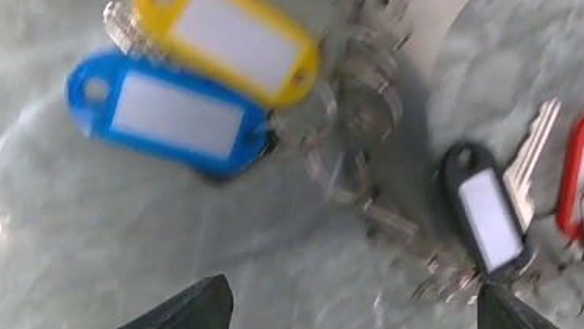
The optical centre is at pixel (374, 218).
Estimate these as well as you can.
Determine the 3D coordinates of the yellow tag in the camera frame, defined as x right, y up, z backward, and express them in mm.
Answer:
(-44, 51, -150)
